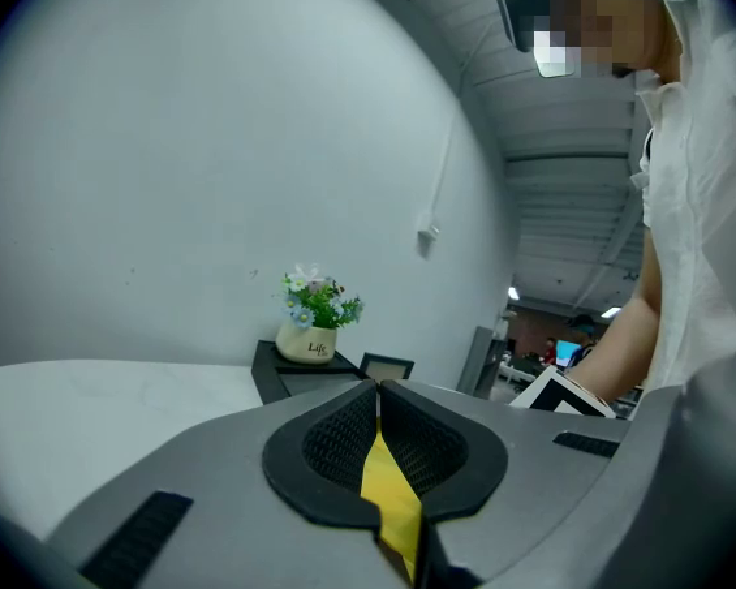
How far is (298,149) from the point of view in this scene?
15.24 inches

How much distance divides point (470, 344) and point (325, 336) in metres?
1.343

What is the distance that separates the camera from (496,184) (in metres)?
1.221

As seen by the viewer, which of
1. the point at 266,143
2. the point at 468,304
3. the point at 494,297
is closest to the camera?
the point at 266,143

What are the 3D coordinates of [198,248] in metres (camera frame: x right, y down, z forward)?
(-0.333, -0.087, 0.313)

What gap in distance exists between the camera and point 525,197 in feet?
5.398

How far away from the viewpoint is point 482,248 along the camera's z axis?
1.177m

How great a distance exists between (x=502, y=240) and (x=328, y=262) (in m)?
1.627

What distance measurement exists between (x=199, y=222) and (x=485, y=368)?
186.5cm

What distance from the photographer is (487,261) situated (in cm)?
128.6

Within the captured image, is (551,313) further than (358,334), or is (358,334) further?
(551,313)

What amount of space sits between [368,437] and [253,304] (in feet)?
1.340

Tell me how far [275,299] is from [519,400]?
46.5cm

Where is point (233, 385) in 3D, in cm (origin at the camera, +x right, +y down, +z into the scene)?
(-26.1, 17.9, 32.7)

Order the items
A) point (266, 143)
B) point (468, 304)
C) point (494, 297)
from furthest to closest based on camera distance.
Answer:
point (494, 297) > point (468, 304) > point (266, 143)

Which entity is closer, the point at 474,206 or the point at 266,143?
the point at 266,143

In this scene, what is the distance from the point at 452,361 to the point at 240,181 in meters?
1.366

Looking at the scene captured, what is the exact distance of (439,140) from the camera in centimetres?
69.7

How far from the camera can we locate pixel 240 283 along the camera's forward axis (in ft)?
1.246

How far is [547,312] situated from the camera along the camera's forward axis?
11.086ft

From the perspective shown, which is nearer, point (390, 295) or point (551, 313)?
point (390, 295)

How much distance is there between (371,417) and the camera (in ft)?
0.320

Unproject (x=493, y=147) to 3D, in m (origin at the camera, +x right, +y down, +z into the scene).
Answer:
(0.940, -1.097, 1.113)
